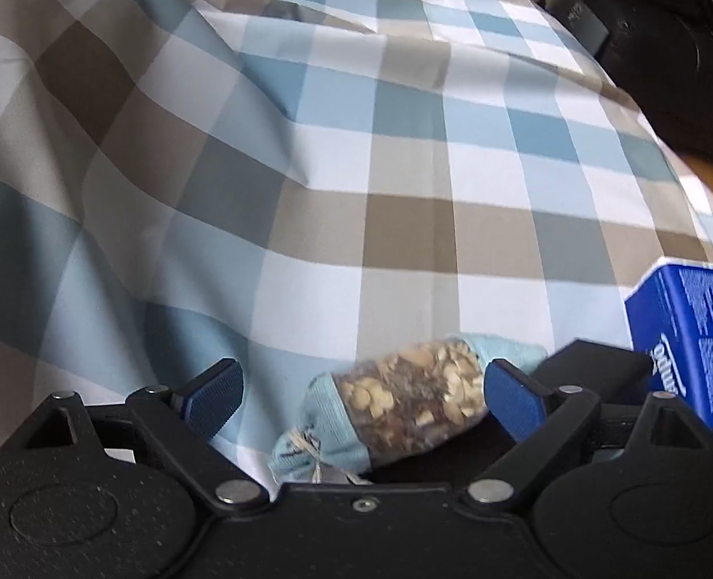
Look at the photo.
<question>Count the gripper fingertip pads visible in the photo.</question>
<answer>Two pads</answer>
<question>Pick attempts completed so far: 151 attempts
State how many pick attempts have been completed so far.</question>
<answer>So far, 151 pick attempts have been completed.</answer>
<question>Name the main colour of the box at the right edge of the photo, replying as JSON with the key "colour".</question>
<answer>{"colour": "blue"}</answer>
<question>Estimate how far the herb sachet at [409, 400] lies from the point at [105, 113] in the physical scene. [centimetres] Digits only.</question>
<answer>21.5</answer>
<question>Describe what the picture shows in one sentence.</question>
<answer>A black gripper with two blue-padded fingers is positioned over a small light-blue pouch with a see-through middle full of dried bits, resting near a blue box on a checked cloth.</answer>
